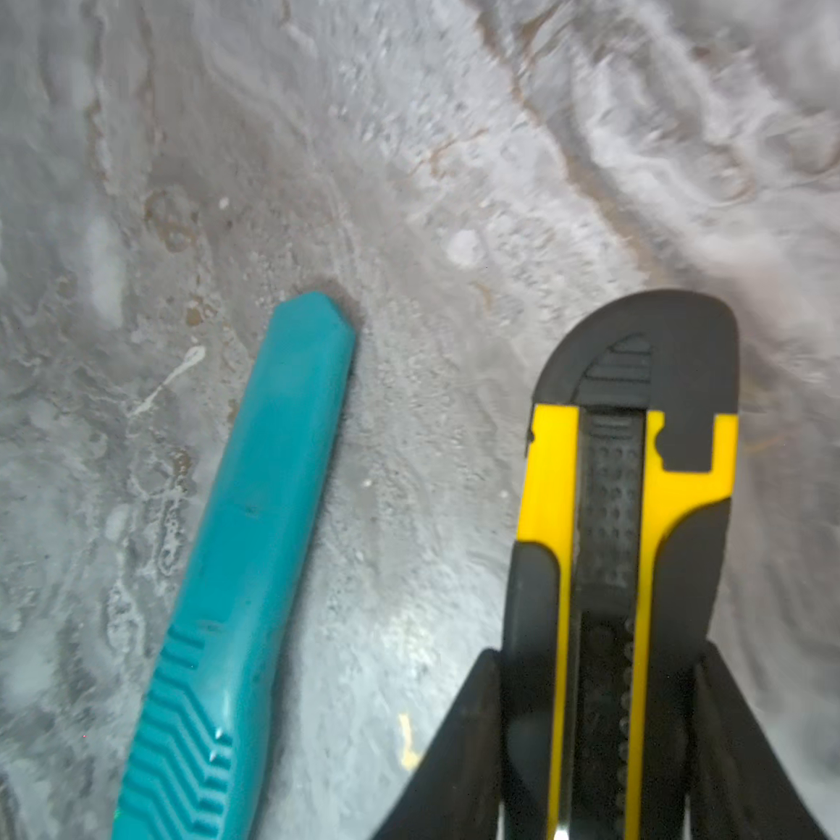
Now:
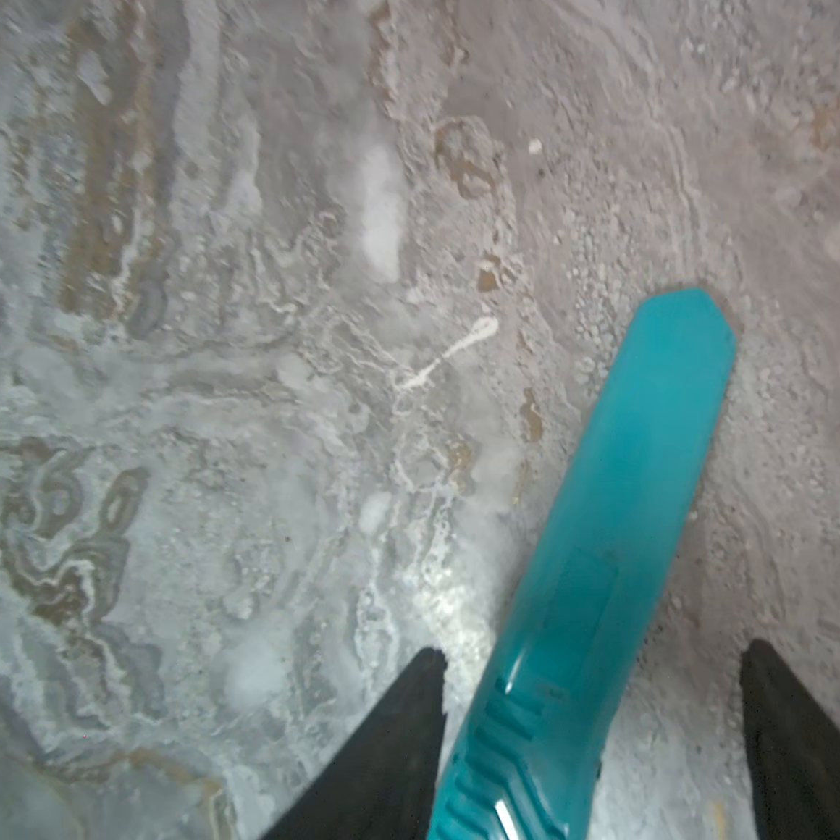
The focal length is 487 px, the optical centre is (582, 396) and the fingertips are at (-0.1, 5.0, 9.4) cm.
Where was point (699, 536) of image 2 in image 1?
[373, 499]
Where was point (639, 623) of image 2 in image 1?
[282, 560]
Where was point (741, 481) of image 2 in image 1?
[400, 450]
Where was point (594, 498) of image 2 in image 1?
[244, 467]
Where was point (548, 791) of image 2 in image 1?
[214, 708]
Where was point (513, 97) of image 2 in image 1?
[204, 165]
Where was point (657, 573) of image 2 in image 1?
[298, 518]
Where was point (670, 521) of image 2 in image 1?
[301, 473]
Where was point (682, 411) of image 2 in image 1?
[307, 388]
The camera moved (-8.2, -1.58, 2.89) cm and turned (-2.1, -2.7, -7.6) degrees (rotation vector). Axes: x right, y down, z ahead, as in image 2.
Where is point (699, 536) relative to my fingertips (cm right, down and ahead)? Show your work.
Same point in image 1: (373, 499)
Lens distortion: small
Without the rotation = (373, 499) rotated by (2.1, 2.7, 7.6) degrees = (391, 453)
Disparity in x = 391 − 699 = -308 px
Pixels from centre = 391 − 582 = -191 px
Depth = (focal length × move right − pixels from centre × move ahead) ÷ disparity = (487 × (-8.2) − (-191) × 2.89) ÷ (-308) = (-3993.4 − (-551.99)) ÷ (-308) = -3441.41 ÷ (-308) = 11.2 cm
Right of the camera ≈ 2.7 cm
Down from the camera ≈ 3.0 cm
Offset = (right, down, depth) − fingertips = (2.7, 3.0, 11.2) − (-0.1, 5.0, 9.4) = (2.8, -2.0, 1.8) cm
Would the fingertips close on that exact spot? no
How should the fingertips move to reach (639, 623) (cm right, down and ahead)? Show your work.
Same point in image 1: (282, 560)
Lens distortion: small
Without the rotation = (282, 560) rotated by (2.1, 2.7, 7.6) degrees = (299, 498)
Disparity in x = 299 − 639 = -340 px
Pixels from centre = 299 − 582 = -283 px
Depth = (focal length × move right − pixels from centre × move ahead) ÷ disparity = (487 × (-8.2) − (-283) × 2.89) ÷ (-340) = (-3993.4 − (-817.87)) ÷ (-340) = -3175.53 ÷ (-340) = 9.3 cm
Right of the camera ≈ 1.1 cm
Down from the camera ≈ 4.1 cm
Offset = (right, down, depth) − fingertips = (1.1, 4.1, 9.3) − (-0.1, 5.0, 9.4) = (1.2, -0.9, -0.1) cm
Would the fingertips close on that exact spot? yes
